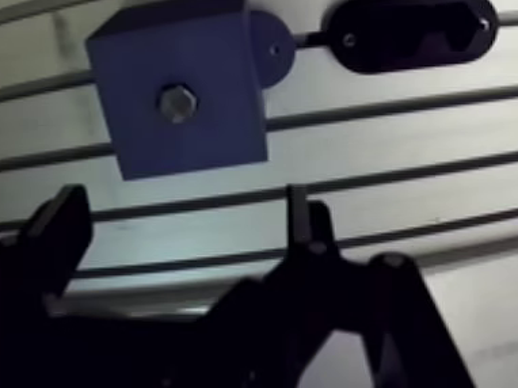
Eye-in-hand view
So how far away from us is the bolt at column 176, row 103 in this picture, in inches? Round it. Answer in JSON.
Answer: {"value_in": 9}
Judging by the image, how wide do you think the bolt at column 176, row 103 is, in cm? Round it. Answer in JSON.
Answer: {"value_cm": 2}
